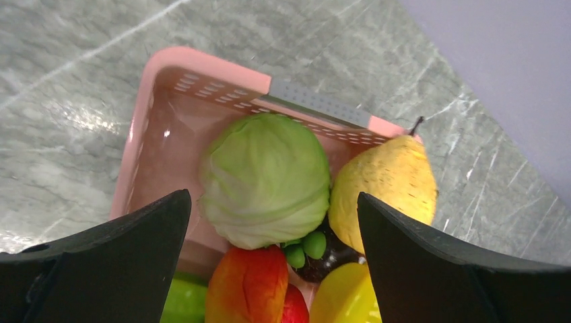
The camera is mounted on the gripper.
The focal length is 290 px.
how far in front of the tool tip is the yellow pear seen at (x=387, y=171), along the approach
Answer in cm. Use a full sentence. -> Depth-wise, along the approach, the yellow pear seen at (x=387, y=171) lies in front of the fingers by 3.4 centimetres.
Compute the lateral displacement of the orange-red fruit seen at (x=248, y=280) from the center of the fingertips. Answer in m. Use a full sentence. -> The TCP must translate sideways to align with the orange-red fruit seen at (x=248, y=280), by 0.016 metres to the left.
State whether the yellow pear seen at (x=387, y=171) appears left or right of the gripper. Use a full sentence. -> Measured against the claw, the yellow pear seen at (x=387, y=171) lies right.
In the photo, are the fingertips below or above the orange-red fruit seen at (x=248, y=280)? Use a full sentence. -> The fingertips appear above the orange-red fruit seen at (x=248, y=280) in the photo.
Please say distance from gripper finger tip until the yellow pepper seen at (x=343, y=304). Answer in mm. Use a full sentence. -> The distance from the fingertips to the yellow pepper seen at (x=343, y=304) is 107 millimetres.
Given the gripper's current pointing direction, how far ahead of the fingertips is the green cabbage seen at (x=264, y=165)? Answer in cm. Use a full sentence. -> For the fingertips to be even with the green cabbage seen at (x=264, y=165), the arm must advance 3.0 centimetres.
